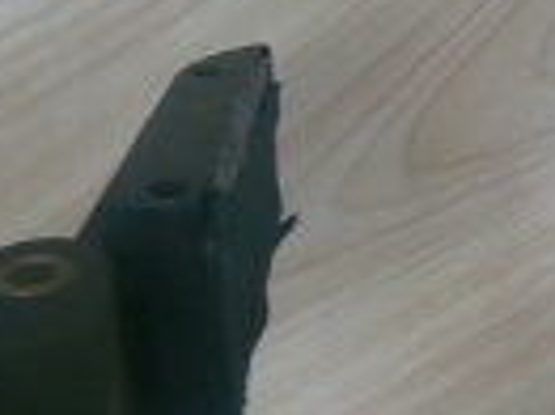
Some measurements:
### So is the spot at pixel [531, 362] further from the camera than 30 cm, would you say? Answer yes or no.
no

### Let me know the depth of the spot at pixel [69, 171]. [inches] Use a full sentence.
The z-distance from the camera to the spot at pixel [69, 171] is 7.1 in.

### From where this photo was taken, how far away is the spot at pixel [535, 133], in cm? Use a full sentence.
From the lens, the spot at pixel [535, 133] is about 16.7 cm away.

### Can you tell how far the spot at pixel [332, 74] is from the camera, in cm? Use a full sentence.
The camera sees the spot at pixel [332, 74] at a depth of 17.0 cm.

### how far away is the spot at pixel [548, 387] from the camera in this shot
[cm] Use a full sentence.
The estimated depth of the spot at pixel [548, 387] from the camera is 17.4 cm.

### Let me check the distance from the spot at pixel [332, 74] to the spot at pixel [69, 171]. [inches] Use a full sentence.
The distance from the spot at pixel [332, 74] to the spot at pixel [69, 171] is 2.1 in.

